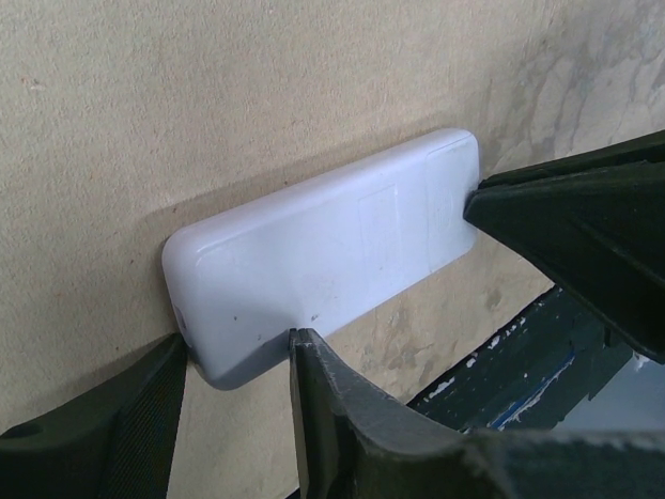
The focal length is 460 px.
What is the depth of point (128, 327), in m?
0.14
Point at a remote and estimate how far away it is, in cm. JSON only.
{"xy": [322, 251], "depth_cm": 14.8}
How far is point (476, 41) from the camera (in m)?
0.19
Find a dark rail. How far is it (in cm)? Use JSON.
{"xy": [513, 364], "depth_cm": 27.6}
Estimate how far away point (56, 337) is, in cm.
12.9
